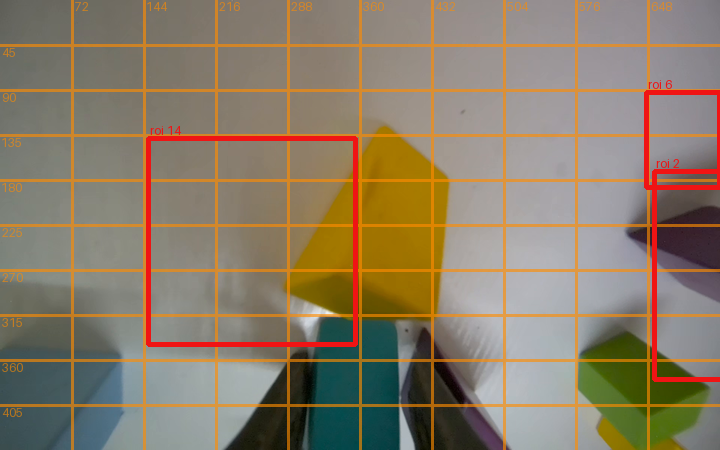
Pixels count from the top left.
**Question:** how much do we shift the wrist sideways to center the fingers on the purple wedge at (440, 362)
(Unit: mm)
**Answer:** right: 29mm

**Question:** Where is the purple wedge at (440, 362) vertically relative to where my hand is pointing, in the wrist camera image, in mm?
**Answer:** up: 5mm

